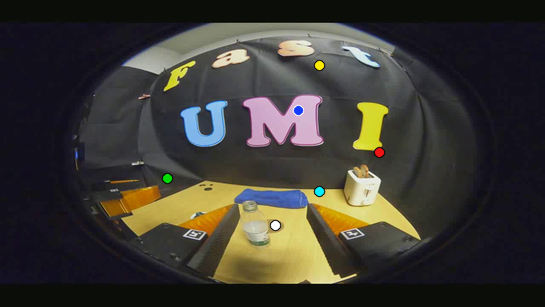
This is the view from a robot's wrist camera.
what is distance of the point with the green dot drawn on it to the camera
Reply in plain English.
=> Roughly 31.9 in.
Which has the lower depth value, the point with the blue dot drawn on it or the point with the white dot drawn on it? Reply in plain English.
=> The closer one is the point with the white dot drawn on it.
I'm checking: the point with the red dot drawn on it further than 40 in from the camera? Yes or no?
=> no
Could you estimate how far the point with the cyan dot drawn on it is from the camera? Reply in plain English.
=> Somewhere near 30.7 in.
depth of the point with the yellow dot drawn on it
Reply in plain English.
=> 20.3 in from the camera.
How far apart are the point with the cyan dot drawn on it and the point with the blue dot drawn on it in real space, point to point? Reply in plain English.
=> Somewhere around 20.8 in.
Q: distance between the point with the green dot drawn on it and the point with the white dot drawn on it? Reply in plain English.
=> 32.9 in
